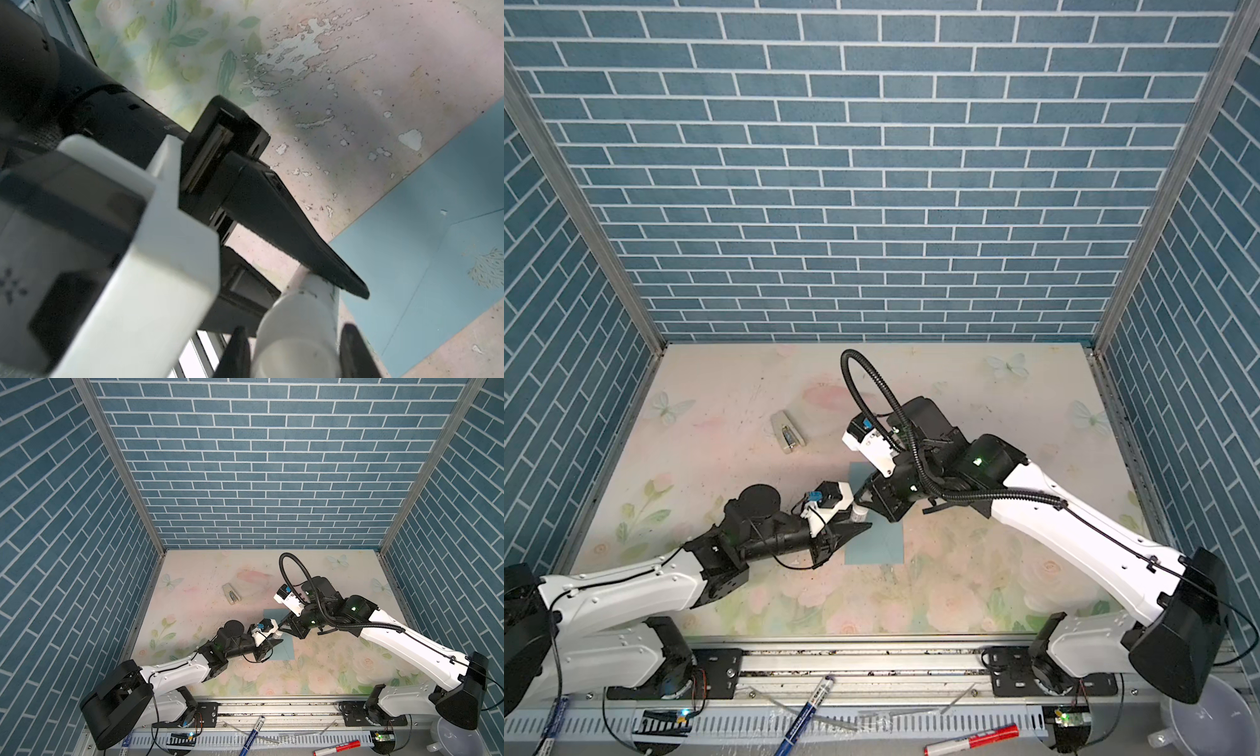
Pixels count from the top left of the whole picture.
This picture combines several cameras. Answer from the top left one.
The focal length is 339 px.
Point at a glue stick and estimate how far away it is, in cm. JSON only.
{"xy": [296, 361], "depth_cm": 7.9}
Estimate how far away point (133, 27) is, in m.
0.464
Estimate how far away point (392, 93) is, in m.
0.327
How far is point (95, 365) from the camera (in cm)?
6.3
